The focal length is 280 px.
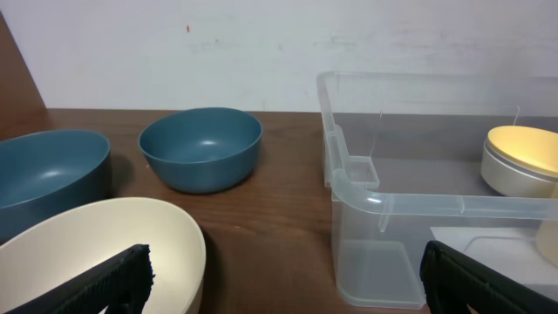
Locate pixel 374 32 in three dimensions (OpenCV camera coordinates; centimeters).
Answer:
(17.3, -23.1, 52.1)

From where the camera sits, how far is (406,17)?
0.504 m

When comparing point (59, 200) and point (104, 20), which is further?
point (104, 20)

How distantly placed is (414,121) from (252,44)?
1.073 feet

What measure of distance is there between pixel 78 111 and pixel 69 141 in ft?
0.922

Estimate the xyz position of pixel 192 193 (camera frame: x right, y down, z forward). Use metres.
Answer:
(-0.118, 0.047, 0.376)

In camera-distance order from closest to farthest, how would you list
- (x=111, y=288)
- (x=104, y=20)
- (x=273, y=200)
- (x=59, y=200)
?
(x=111, y=288) < (x=59, y=200) < (x=273, y=200) < (x=104, y=20)

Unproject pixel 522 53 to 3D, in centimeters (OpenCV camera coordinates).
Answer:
(45.3, -19.5, 52.5)

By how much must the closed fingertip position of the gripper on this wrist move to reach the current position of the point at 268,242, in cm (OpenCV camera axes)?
(-1.3, 5.8, 21.1)

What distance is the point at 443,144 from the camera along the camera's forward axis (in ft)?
1.383

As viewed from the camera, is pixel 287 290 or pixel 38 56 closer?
pixel 287 290

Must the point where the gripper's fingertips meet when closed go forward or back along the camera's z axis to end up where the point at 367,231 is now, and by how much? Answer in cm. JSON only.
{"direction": "forward", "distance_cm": 9.4}

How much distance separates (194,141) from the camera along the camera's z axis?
18.33 inches

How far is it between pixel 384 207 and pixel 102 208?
253mm

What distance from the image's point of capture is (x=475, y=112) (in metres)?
0.395

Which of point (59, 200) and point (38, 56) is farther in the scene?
point (38, 56)

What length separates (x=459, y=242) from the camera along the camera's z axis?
7.31 inches

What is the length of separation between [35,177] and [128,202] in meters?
0.225

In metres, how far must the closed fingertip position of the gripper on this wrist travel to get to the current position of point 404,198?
0.107

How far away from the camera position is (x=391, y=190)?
0.376 meters

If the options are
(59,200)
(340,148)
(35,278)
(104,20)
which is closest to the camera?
(340,148)

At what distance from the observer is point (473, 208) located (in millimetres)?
163

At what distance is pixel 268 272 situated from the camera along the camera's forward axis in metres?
0.276

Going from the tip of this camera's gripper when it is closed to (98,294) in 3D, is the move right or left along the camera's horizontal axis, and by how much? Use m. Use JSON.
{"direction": "left", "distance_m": 0.044}

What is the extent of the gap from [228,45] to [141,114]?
0.235 meters

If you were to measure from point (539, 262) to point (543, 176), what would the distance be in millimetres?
166

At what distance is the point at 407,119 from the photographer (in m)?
0.404
